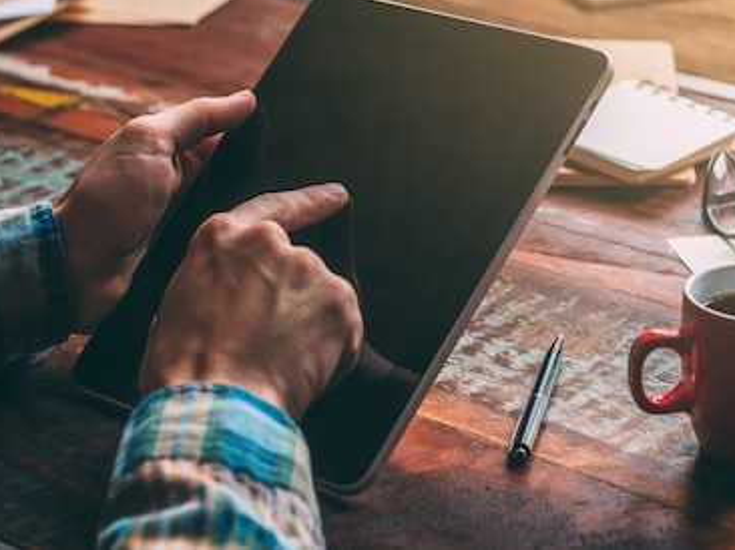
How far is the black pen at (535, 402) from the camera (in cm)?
95.0
